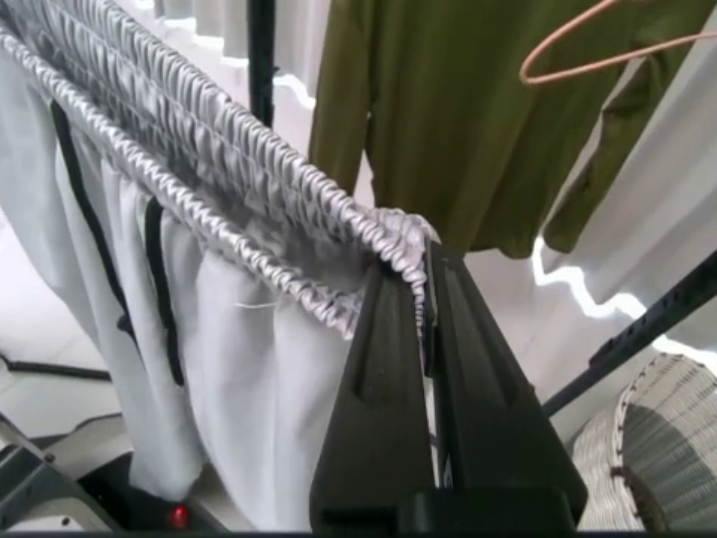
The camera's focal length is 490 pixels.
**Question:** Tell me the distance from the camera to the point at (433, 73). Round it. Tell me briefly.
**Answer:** I'd estimate 60 cm.

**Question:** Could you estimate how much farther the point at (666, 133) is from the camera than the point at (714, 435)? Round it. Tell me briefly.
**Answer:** Roughly 24 cm farther from the camera.

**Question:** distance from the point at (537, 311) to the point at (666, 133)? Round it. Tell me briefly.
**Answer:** Estimated: 55 cm.

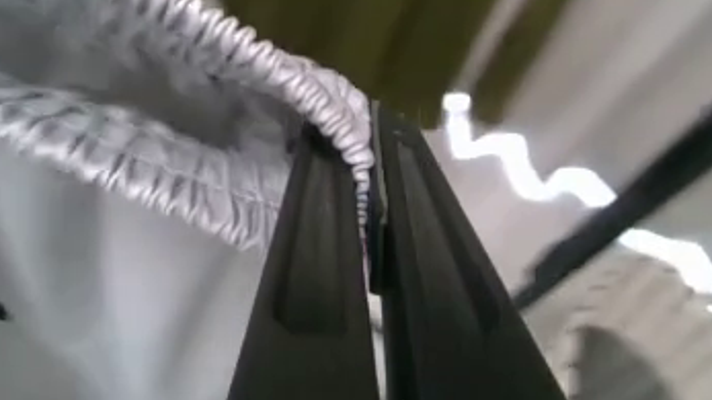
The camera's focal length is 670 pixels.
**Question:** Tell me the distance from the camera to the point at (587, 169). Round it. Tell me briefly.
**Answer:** I'd estimate 145 cm.

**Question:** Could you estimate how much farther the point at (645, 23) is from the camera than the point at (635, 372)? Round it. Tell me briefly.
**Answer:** Roughly 16 cm farther from the camera.

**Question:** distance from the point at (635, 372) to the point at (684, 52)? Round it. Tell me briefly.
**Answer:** Estimated: 55 cm.

